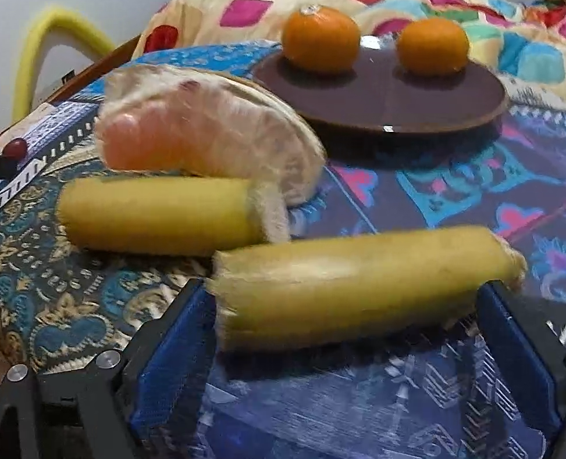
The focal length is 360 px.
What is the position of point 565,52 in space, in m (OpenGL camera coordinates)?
(0.464, 0.293, -0.408)

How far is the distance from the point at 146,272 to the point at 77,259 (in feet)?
0.146

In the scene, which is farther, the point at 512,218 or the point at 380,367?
the point at 512,218

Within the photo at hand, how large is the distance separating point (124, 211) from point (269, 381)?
9.0 centimetres

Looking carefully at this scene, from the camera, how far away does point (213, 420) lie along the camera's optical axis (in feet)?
0.347

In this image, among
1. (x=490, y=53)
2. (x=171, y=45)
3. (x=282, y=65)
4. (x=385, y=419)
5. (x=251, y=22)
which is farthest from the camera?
(x=171, y=45)

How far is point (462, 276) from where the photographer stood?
10.7 centimetres

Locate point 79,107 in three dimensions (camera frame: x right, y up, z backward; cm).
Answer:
(-20.5, 11.1, -30.0)

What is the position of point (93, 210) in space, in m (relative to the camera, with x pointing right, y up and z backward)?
(-0.086, 0.006, -0.146)

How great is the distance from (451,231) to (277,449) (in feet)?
0.317

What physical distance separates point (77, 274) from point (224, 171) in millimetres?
90

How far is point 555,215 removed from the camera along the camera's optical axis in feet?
0.507

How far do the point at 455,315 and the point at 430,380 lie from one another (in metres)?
0.025

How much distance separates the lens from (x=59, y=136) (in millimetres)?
261

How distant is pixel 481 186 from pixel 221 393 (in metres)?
0.166

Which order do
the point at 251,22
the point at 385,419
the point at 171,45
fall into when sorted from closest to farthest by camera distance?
the point at 385,419 → the point at 251,22 → the point at 171,45

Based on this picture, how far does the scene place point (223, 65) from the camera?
0.320 metres

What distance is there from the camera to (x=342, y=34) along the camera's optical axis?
24.1 centimetres

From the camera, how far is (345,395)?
11.0cm

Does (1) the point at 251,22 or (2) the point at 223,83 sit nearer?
(2) the point at 223,83

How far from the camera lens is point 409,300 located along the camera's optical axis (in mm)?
106

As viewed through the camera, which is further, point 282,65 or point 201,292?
point 282,65

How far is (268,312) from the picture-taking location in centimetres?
10.5
